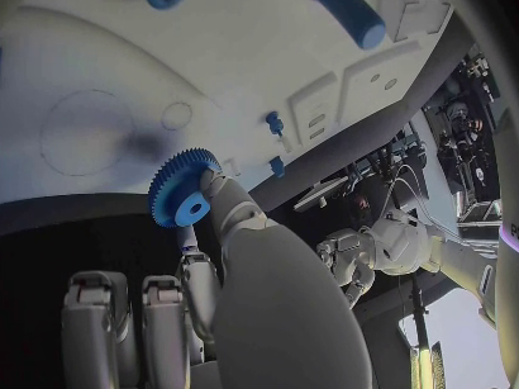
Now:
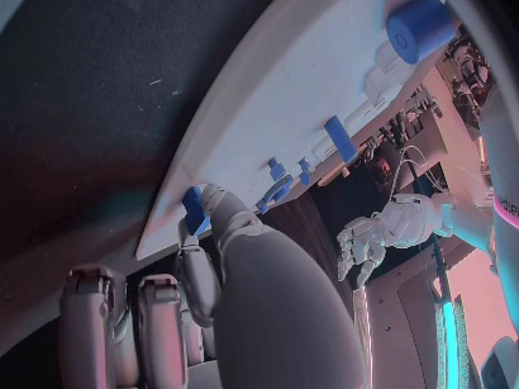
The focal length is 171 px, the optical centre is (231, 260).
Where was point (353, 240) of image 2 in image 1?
[336, 255]
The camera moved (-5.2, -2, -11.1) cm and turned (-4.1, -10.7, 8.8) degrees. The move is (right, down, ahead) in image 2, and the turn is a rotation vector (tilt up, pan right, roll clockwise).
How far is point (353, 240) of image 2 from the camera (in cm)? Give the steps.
Same point in image 1: (336, 255)
Lens distortion: too large to triangulate
Estimated depth: about 35.1 cm
